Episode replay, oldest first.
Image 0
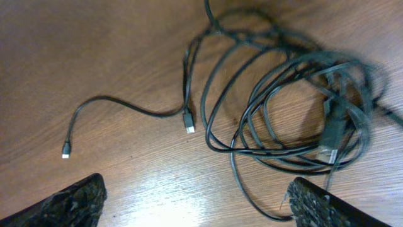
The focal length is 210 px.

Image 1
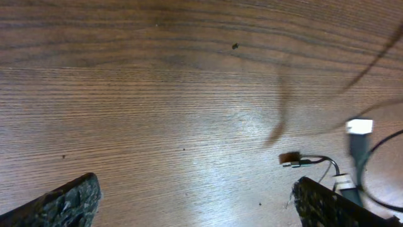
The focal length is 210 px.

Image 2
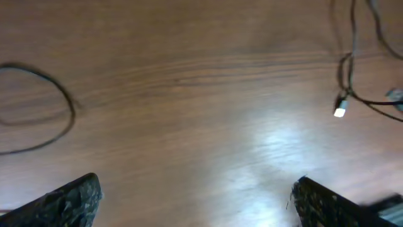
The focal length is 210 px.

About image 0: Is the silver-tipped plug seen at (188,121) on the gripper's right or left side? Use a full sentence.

Horizontally, the silver-tipped plug seen at (188,121) is offset from the gripper to the left.

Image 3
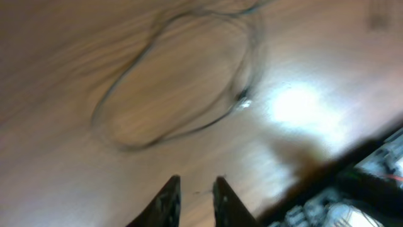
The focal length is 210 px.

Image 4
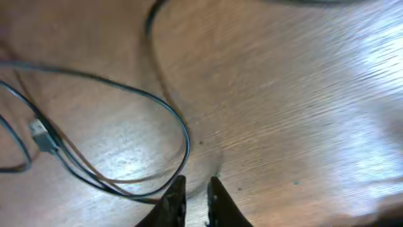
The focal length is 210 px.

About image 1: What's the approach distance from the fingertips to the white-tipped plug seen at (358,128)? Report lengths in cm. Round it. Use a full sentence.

The forward offset of the white-tipped plug seen at (358,128) from the gripper's fingertips along the gripper's pointing direction is 15 cm.

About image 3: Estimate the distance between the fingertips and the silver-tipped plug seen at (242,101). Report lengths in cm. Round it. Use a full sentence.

The silver-tipped plug seen at (242,101) is located 22 cm from the end effector's fingertips.

